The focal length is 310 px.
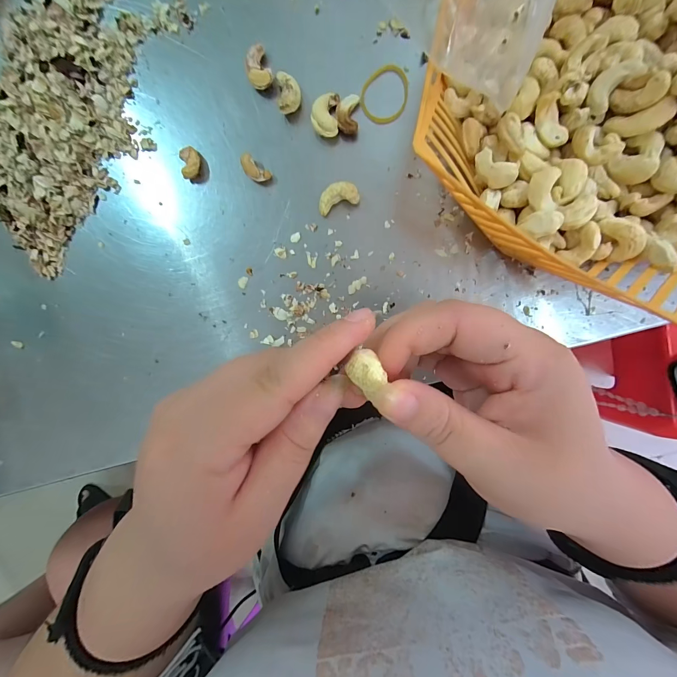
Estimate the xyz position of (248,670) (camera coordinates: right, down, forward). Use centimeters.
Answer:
(-4.1, 15.0, 14.0)

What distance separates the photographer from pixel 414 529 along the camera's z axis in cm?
22.9

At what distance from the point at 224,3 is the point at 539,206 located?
24.4 cm

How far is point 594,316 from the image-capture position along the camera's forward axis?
0.20m

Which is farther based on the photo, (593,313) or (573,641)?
(593,313)

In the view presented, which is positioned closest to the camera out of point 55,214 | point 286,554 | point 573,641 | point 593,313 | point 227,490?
point 227,490

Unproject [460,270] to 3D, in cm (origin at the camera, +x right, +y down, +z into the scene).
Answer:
(8.2, -4.6, 20.8)

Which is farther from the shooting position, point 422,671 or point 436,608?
point 436,608

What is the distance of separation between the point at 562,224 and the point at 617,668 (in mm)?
193

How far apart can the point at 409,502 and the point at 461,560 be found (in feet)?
0.21

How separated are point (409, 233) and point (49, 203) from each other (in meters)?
0.26

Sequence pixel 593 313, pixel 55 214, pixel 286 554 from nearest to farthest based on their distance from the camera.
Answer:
pixel 593 313 < pixel 55 214 < pixel 286 554

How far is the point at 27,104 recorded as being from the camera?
8.29 inches

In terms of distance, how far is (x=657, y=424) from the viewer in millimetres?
433

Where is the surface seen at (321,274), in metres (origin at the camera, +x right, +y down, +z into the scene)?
(-0.012, -0.045, 0.218)

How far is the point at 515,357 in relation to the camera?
102 millimetres

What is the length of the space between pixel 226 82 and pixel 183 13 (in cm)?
5.2

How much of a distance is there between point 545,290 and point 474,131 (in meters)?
0.11

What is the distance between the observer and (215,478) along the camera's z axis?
97 millimetres

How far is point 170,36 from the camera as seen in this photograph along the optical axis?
21.2 centimetres

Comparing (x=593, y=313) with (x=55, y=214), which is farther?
(x=55, y=214)

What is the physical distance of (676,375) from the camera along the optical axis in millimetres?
395

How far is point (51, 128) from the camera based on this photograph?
0.695 ft
